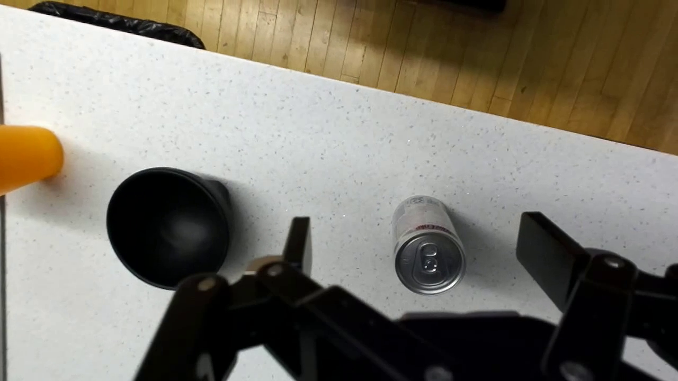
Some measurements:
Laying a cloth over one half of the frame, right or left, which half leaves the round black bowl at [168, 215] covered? Left.
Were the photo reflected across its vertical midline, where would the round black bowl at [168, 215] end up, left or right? Right.
